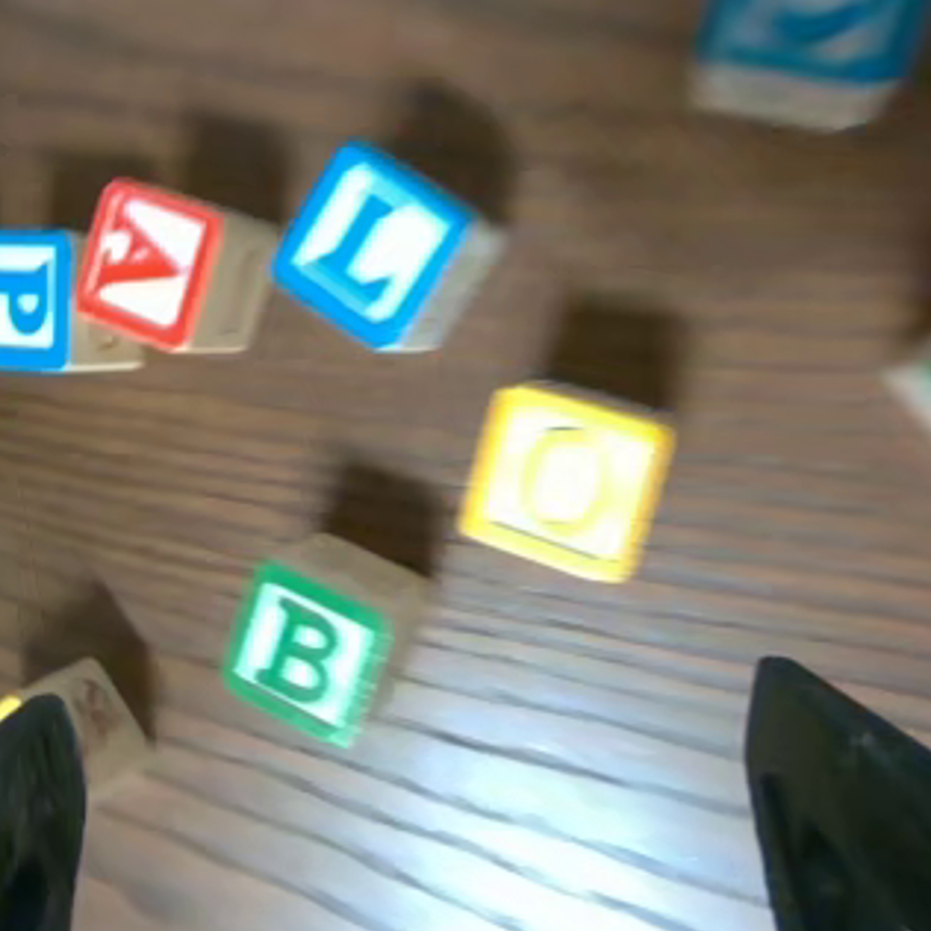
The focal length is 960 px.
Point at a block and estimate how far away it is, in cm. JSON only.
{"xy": [390, 251], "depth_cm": 18.0}
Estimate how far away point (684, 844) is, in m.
0.199
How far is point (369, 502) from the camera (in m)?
0.218
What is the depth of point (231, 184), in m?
0.225
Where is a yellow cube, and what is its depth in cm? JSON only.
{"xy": [575, 449], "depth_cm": 17.1}
